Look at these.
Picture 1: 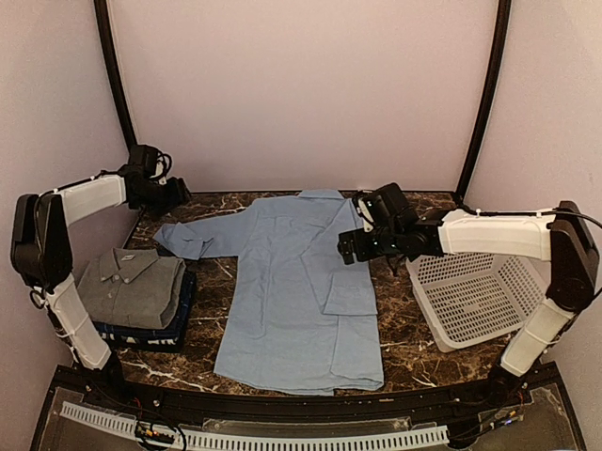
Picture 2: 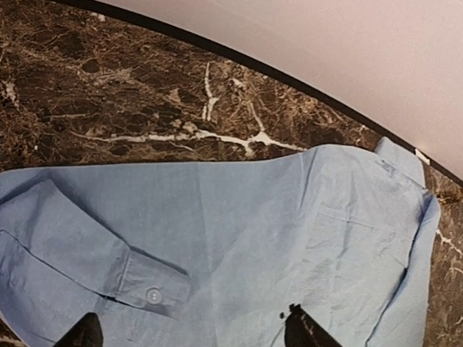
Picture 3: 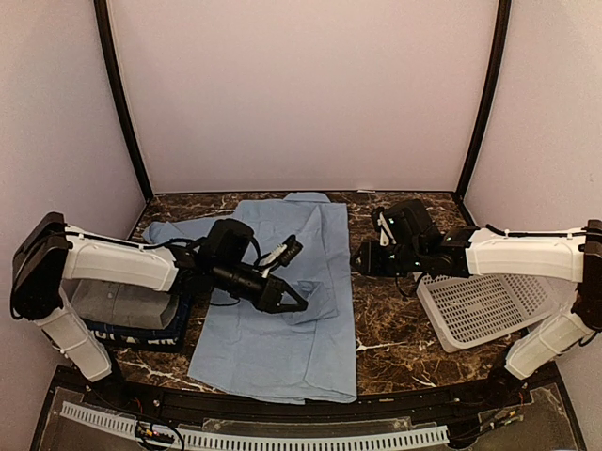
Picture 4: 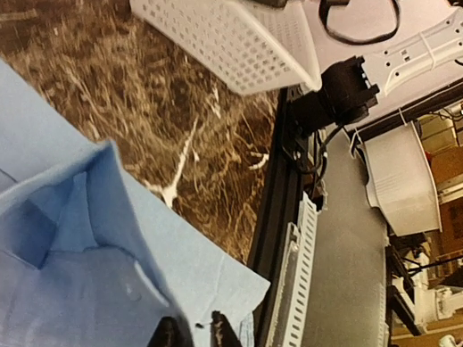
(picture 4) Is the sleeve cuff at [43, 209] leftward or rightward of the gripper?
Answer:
Pretty sure it's left.
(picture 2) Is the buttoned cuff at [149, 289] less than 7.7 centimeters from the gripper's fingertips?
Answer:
no
